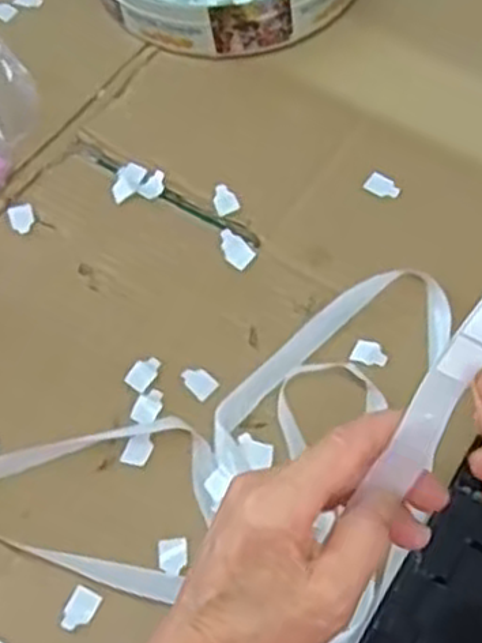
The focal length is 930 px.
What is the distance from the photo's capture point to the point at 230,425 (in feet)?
2.143

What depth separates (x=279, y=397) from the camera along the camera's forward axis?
2.168 ft

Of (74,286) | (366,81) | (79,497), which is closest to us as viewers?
(79,497)

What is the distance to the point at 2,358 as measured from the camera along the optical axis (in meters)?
0.708

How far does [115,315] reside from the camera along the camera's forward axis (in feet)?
2.341

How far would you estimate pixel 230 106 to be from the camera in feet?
2.644

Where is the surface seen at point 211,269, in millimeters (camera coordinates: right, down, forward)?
(-22, -42, 729)

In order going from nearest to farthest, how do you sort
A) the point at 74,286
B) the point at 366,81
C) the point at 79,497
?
the point at 79,497 < the point at 74,286 < the point at 366,81

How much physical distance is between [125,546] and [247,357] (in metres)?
0.157

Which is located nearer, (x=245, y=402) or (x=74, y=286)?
(x=245, y=402)

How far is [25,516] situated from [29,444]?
51 millimetres

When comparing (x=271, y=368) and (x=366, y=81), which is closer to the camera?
(x=271, y=368)

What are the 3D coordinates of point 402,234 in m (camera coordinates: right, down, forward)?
(0.129, -0.069, 0.729)

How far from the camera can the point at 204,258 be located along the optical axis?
73.3 centimetres

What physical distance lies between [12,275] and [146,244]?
107 millimetres

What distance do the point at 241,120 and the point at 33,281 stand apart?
0.224 metres

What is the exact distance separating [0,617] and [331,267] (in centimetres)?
33.9

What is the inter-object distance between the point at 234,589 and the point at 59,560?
0.301 m

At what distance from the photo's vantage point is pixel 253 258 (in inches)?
28.79

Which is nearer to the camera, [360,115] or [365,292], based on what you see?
[365,292]

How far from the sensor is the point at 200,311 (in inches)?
27.91

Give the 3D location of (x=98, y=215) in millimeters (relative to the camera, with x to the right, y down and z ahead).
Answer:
(-116, -87, 765)

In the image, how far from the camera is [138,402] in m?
0.673
